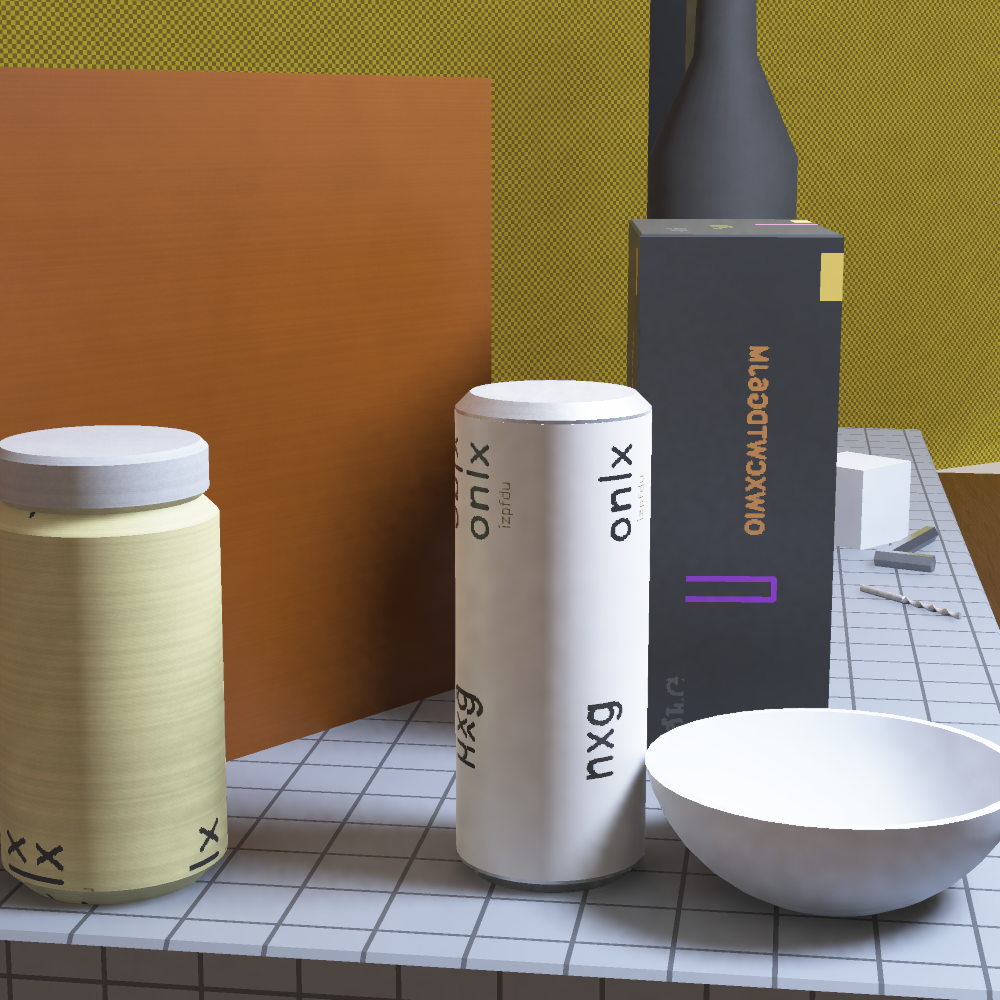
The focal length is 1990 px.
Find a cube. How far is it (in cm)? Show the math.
Pixel: (871, 500)
Edge pixels: (871, 547), (874, 456)
Size in the image = √((874 − 871)² + (547 − 456)²) = 91 px
True size ≈ 4.6 cm
Depth = focal length × true size / size in the image = 1990 × 4.6 / 91 = 100.6 cm
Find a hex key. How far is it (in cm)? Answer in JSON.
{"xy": [907, 554], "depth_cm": 92.2}
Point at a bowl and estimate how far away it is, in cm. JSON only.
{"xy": [830, 788], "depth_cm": 58.0}
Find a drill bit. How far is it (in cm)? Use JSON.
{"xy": [908, 601], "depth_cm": 85.5}
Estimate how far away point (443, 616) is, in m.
0.721
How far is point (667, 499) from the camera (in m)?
0.627
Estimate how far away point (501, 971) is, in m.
0.495
